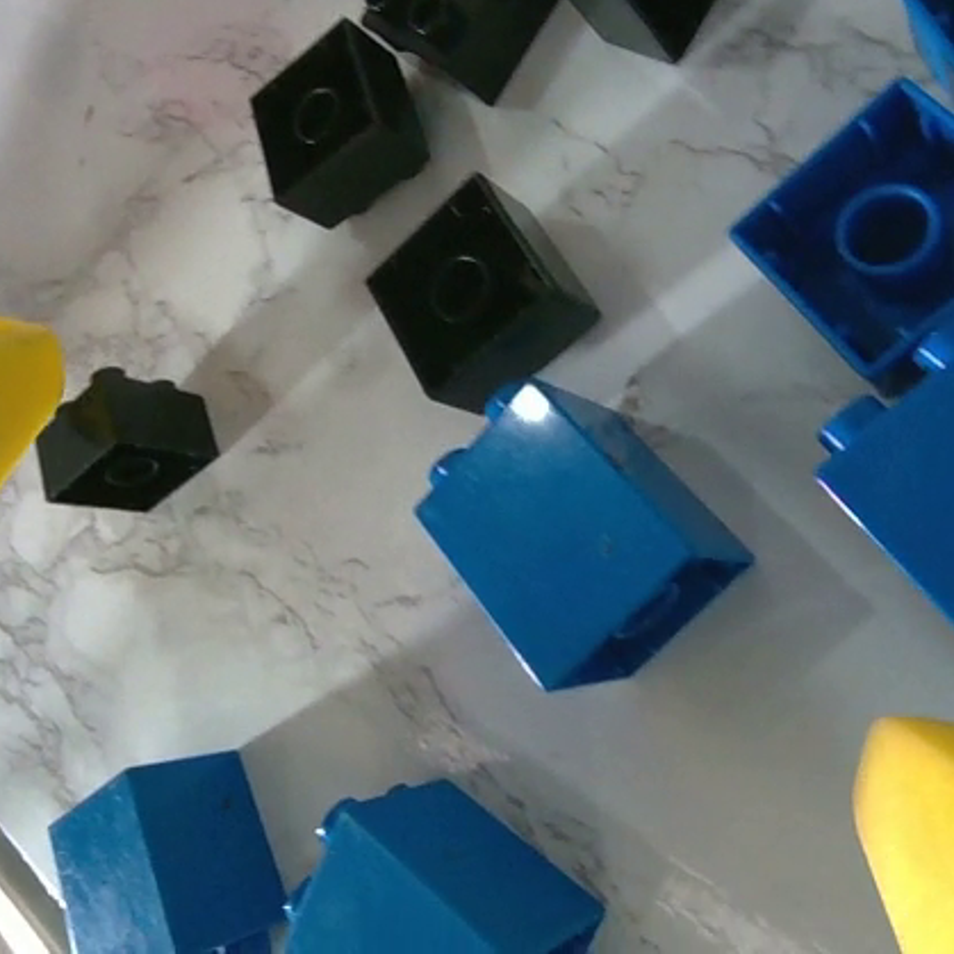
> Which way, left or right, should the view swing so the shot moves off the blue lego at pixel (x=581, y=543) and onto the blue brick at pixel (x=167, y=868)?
Left
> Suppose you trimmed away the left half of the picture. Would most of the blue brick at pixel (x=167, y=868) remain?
No
